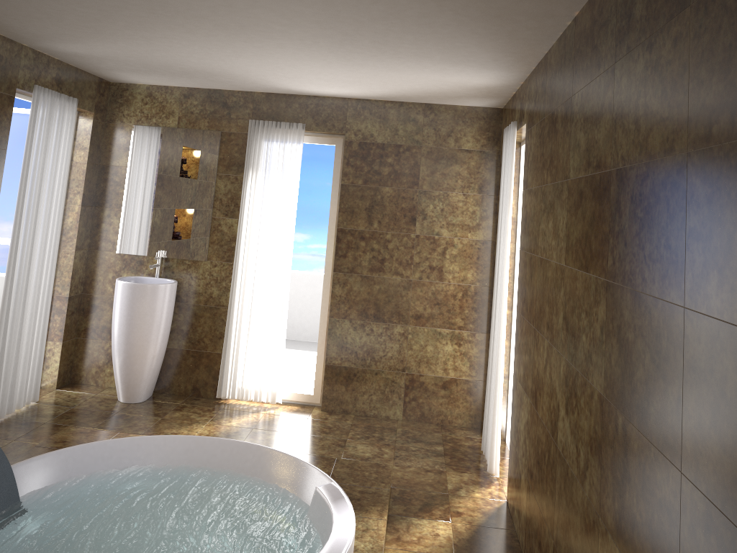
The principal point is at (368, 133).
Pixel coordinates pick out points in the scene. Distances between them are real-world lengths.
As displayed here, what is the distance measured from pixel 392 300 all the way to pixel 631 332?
3326 mm

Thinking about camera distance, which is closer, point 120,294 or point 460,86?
point 460,86

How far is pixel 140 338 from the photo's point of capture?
183 inches

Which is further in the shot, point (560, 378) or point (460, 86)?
point (460, 86)

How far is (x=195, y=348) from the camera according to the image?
5.01m

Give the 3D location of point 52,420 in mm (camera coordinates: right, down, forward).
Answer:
(-2147, 1950, 4231)

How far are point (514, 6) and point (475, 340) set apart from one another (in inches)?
121

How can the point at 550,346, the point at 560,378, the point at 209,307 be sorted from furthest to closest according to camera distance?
the point at 209,307, the point at 550,346, the point at 560,378

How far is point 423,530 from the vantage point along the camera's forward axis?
125 inches

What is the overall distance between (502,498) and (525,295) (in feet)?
4.02

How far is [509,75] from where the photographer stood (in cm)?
393

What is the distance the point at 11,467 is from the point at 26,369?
1544 millimetres

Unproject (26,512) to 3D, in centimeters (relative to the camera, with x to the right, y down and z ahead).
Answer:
(-157, 174, 286)

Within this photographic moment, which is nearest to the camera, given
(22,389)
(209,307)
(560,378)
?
(560,378)

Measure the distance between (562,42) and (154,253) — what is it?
12.3ft

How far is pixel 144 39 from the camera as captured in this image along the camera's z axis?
378 cm

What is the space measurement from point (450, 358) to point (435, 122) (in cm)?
186

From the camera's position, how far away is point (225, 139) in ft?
17.1

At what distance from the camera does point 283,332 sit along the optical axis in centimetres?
497

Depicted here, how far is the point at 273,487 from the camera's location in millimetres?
3331

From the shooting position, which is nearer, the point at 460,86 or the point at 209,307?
the point at 460,86

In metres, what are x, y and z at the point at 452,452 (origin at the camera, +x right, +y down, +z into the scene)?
(0.57, 2.18, 4.24)

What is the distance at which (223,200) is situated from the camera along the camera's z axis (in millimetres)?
5153
